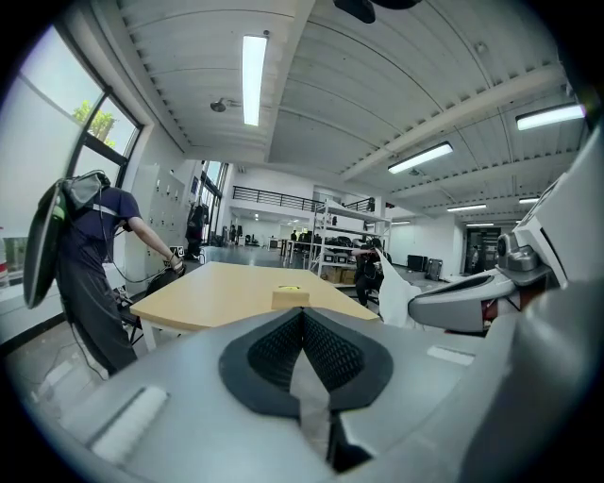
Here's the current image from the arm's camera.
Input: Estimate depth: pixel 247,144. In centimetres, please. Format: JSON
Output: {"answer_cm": 236.9}
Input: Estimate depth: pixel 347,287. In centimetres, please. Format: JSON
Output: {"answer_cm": 306.5}
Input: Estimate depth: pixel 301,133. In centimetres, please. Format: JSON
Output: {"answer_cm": 199.4}
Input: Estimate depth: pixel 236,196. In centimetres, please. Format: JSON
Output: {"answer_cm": 452.0}
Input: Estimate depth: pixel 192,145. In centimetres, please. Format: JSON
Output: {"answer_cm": 220.9}
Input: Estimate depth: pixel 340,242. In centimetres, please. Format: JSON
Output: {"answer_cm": 298.5}
